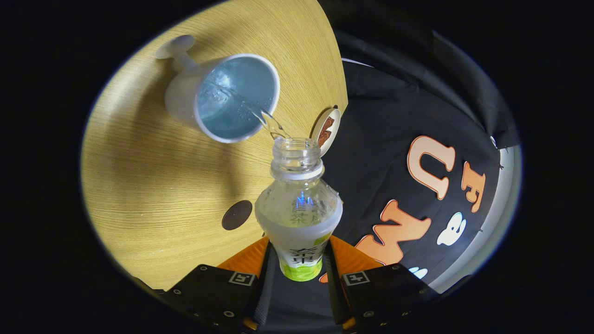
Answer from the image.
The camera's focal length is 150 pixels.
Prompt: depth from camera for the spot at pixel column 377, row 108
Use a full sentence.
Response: Seen from the camera, the spot at pixel column 377, row 108 lies at a depth of 69 centimeters.

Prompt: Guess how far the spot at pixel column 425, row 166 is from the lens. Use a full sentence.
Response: From the viewpoint of this photo, the spot at pixel column 425, row 166 is 56 centimeters away.

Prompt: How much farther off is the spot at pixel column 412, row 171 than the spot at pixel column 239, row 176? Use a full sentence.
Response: The spot at pixel column 412, row 171 is more remote from the camera than the spot at pixel column 239, row 176 by 28 centimeters.

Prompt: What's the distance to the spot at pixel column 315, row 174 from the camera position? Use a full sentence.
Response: From where the picture was taken, the spot at pixel column 315, row 174 is about 8 centimeters away.

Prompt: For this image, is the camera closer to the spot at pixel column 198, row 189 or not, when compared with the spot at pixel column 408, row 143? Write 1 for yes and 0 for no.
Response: 1

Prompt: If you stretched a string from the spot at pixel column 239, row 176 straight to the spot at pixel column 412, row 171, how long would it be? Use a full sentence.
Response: A straight line from the spot at pixel column 239, row 176 to the spot at pixel column 412, row 171 would be 72 centimeters long.

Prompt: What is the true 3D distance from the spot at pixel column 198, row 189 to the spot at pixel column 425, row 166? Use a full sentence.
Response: The distance from the spot at pixel column 198, row 189 to the spot at pixel column 425, row 166 is 87 centimeters.

